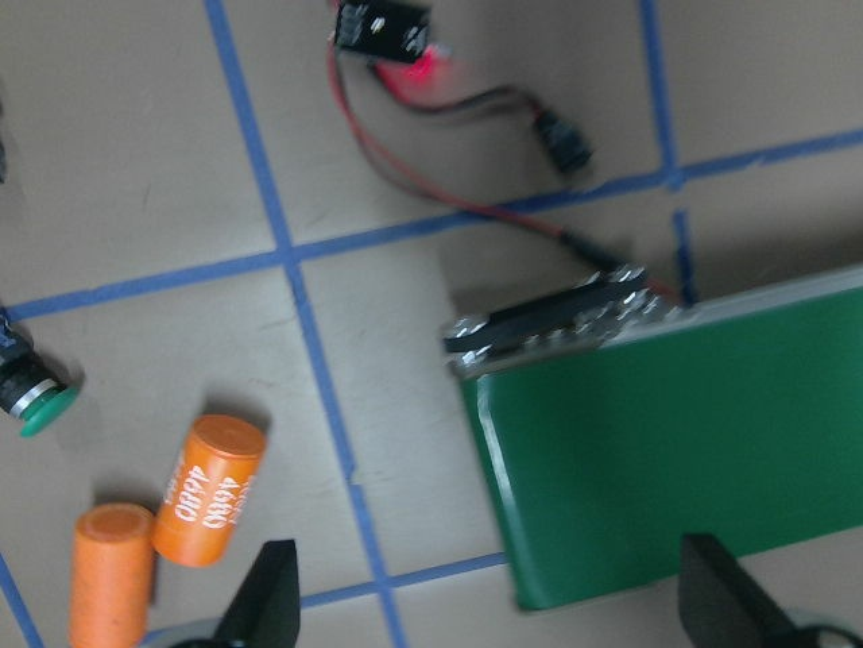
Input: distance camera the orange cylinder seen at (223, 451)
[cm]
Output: The camera is 36.2 cm from the orange cylinder seen at (223, 451).
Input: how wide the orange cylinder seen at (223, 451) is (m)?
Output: Somewhere near 0.045 m.
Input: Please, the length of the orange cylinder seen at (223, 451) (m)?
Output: It measures roughly 0.092 m.
